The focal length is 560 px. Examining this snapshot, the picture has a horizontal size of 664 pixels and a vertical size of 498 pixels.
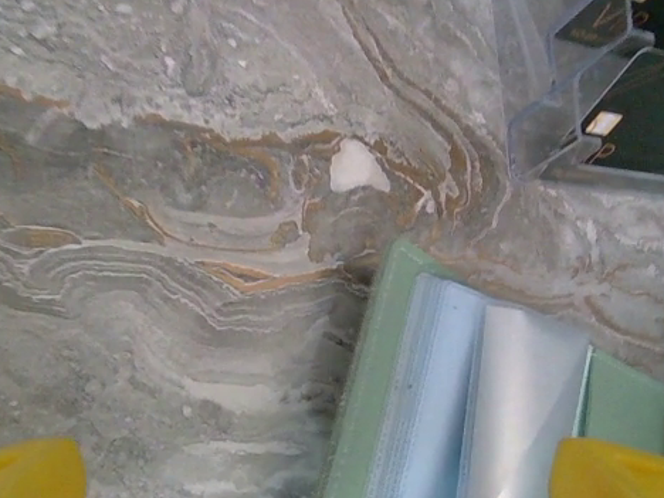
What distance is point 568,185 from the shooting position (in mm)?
220

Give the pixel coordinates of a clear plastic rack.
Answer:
[544, 60]

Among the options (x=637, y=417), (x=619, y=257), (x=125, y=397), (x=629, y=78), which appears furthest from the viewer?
(x=619, y=257)

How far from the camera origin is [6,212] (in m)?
0.13

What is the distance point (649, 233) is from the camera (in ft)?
0.78

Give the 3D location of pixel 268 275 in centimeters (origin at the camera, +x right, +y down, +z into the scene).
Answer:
(-1.8, 0.8, 16.0)

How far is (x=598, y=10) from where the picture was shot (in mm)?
183

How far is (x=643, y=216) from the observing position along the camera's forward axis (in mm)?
238

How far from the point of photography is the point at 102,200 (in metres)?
0.14

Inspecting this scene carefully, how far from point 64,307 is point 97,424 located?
0.03m

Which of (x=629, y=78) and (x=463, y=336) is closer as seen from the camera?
(x=463, y=336)

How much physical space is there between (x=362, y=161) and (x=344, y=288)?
42 millimetres

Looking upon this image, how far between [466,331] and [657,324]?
4.76 inches

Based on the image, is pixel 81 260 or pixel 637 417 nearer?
pixel 81 260

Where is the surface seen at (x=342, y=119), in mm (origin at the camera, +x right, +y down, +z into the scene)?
(3, -42, 181)

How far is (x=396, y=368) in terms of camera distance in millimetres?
151

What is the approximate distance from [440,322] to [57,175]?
4.28 inches

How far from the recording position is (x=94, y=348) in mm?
136
